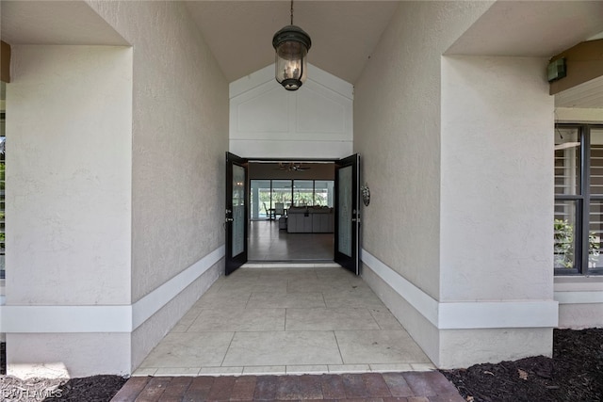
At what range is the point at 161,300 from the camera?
7.82ft

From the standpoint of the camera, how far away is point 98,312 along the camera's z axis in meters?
1.94

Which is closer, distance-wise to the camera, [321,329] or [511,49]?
[511,49]

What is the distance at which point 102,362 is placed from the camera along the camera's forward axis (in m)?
1.96

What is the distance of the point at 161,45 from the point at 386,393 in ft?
10.5

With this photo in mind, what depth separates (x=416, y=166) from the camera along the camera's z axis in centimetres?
238

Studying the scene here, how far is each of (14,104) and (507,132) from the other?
139 inches

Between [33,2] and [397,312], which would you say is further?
[397,312]

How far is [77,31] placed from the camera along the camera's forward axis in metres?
1.75

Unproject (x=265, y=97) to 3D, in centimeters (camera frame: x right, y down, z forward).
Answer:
(-64, -184, 488)

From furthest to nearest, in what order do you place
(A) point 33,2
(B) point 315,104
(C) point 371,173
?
(B) point 315,104, (C) point 371,173, (A) point 33,2

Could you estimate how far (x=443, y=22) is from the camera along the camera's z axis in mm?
1993

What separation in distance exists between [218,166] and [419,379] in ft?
11.9

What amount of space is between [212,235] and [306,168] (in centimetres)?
919

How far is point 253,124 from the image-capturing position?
487 centimetres

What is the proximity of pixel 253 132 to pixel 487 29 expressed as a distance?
374cm

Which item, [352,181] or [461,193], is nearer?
[461,193]

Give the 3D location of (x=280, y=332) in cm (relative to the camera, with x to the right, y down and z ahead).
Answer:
(-20, 123, 255)

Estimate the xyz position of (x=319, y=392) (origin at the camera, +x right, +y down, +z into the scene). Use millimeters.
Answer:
(119, 1238, 1779)

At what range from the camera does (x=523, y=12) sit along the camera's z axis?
1.56 meters

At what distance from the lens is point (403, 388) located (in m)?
1.83

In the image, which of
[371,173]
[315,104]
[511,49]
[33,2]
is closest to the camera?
[33,2]

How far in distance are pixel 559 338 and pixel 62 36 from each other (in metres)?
4.53
